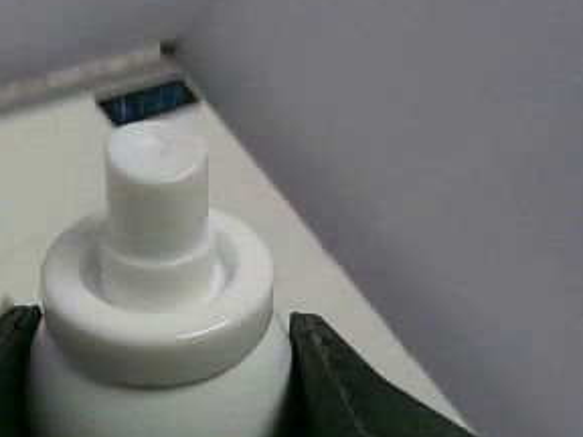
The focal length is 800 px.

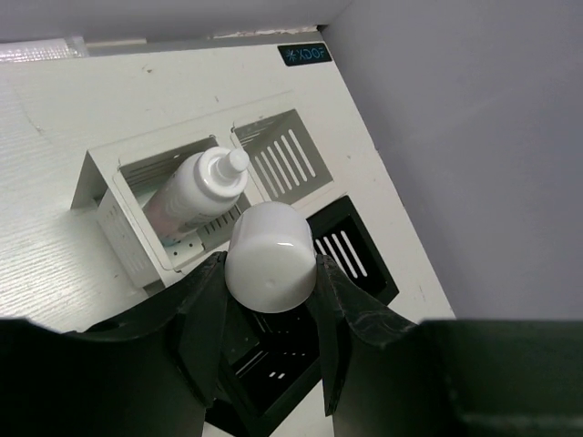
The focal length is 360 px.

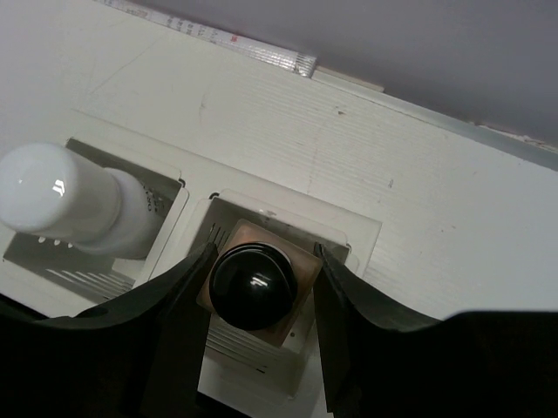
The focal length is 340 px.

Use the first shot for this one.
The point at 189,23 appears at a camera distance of 706 mm.
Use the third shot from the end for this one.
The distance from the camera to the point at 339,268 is 663 mm.
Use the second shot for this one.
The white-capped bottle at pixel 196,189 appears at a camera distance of 224 mm.
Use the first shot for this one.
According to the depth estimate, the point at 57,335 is 110 mm from the camera.
